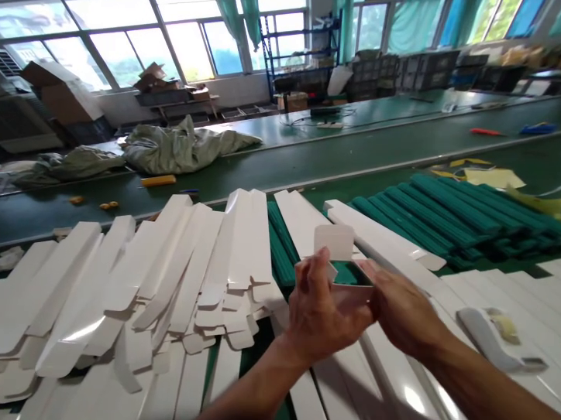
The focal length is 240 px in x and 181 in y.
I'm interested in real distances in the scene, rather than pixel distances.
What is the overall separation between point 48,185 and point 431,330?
1.949 meters

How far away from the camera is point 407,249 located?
53.6 centimetres

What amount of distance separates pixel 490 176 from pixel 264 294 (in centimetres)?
115.6

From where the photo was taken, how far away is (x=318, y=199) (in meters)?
0.927

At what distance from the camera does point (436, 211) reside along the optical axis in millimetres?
669

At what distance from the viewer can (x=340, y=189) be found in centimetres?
98.7

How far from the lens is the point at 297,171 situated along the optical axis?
49.01 inches

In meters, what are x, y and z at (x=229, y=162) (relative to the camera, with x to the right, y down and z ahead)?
(-0.322, -0.394, 1.464)

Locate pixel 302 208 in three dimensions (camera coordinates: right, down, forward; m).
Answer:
(0.064, -0.007, 0.706)

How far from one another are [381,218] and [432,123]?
158.4 centimetres

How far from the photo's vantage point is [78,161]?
52.93 inches

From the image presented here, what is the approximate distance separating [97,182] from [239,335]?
1503 millimetres

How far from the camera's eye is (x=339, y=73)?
6315 mm

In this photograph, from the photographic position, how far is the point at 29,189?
1.442 metres

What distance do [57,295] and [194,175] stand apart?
39.69 inches

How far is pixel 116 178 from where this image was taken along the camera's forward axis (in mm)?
1439

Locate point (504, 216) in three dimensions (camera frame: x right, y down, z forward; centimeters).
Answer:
(55.2, 2.2, 60.6)

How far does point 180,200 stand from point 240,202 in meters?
0.164
